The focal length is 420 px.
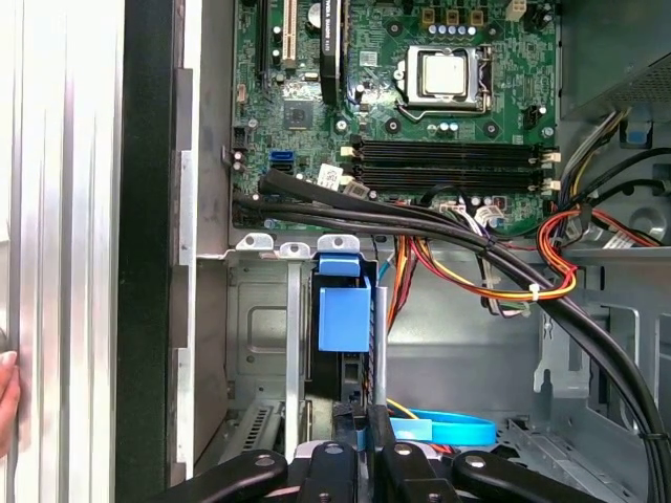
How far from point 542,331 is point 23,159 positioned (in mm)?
404

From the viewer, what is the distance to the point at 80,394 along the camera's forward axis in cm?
32.4

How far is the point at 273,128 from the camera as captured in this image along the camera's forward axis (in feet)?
1.02

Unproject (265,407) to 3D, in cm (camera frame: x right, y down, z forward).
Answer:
(-5.2, 11.1, 30.6)

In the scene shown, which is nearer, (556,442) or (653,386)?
(653,386)

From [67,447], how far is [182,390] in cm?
24.6

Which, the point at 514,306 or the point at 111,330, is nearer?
the point at 514,306

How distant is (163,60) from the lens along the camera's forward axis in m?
0.15

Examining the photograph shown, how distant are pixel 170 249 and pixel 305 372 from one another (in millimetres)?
74

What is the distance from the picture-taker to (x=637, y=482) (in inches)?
9.00

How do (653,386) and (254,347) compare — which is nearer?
(653,386)

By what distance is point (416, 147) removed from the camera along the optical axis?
0.31m

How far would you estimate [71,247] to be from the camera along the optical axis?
0.32m

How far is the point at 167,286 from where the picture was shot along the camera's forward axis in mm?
152

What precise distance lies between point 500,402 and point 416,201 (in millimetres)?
174

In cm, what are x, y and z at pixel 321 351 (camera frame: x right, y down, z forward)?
(-0.6, 4.0, 17.3)

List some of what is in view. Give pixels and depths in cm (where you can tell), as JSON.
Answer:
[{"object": "disk", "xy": [343, 320], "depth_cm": 17.0}, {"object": "motherboard", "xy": [419, 126], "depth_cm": 31.3}, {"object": "loose blue data cable", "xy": [451, 428]}]

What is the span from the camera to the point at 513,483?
9.2 centimetres
